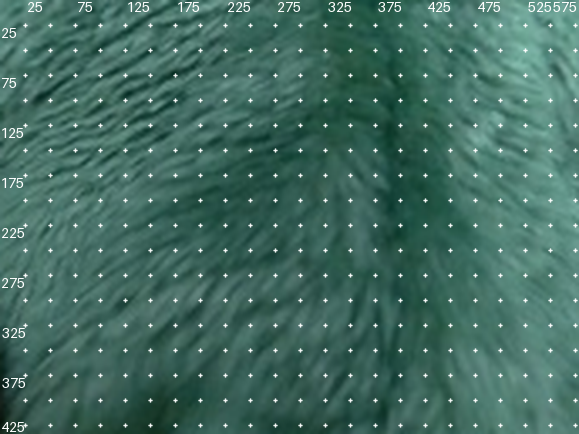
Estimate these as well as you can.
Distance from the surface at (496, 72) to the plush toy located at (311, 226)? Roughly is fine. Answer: I get 3cm.
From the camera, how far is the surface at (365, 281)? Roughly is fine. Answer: That's 8cm.
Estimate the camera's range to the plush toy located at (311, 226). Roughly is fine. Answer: Maybe 8cm.
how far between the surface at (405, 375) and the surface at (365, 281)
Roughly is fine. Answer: Straight line: 1cm.
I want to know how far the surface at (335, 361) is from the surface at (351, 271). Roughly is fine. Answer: I'd say 1cm.
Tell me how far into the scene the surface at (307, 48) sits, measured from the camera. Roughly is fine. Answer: The depth is 9cm.
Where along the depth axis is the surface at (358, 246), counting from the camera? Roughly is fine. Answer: Close to 8cm.
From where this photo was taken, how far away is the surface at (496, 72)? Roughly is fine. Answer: 9cm.
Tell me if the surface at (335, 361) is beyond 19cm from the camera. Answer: No.
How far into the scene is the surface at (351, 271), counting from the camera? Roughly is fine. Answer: Somewhere near 8cm.
